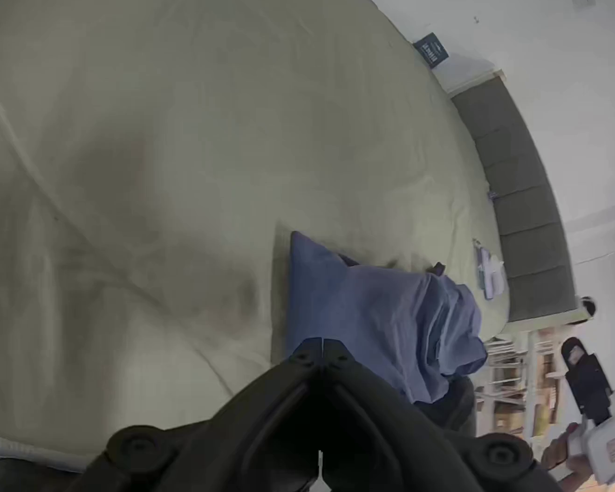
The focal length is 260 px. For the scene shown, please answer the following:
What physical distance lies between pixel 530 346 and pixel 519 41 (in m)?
1.399

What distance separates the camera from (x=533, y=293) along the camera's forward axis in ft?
2.339

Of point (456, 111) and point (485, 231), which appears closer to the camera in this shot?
point (485, 231)

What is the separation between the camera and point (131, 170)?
0.122m

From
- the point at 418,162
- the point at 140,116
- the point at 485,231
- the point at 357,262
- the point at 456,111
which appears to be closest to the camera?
the point at 140,116

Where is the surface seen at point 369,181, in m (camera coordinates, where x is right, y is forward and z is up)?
(0.069, 0.285, 0.072)

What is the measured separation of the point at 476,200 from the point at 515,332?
20.75 inches

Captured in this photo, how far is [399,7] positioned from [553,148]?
1.744 metres

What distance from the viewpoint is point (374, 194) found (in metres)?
0.288

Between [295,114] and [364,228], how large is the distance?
0.423ft

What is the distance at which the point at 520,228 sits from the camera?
78.2 cm

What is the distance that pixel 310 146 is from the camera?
0.226 m

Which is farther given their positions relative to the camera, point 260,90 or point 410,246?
point 410,246

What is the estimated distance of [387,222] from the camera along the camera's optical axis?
297 millimetres

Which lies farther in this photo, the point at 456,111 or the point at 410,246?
the point at 456,111

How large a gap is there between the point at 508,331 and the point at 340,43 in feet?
3.397

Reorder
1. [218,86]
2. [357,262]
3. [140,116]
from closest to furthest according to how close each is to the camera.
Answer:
1. [140,116]
2. [218,86]
3. [357,262]

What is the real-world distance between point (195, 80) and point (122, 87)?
0.179 ft

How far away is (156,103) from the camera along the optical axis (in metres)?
0.134

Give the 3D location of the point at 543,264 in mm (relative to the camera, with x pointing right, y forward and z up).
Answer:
(848, 700, -83)

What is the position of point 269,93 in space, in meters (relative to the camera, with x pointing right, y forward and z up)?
(-0.035, 0.202, 0.131)

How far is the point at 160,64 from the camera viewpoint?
0.446 feet

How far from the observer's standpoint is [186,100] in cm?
14.9
